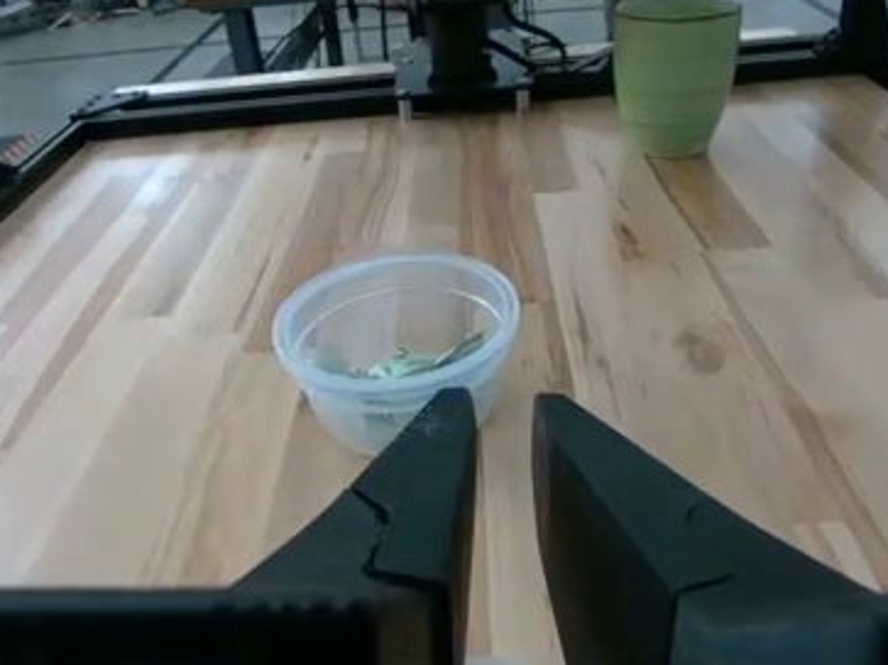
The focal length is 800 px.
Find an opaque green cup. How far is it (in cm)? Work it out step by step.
Location: (673, 30)
Opposite edges: (615, 74), (732, 74)
Apparent span = 732 - 615 = 117 px
Real span ≈ 8.2 cm
Depth = focal length · real span / apparent span = 800 · 8.2 / 117 = 56.1 cm
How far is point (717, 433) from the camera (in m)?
0.339
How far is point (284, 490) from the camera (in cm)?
33.6
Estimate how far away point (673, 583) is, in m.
0.060
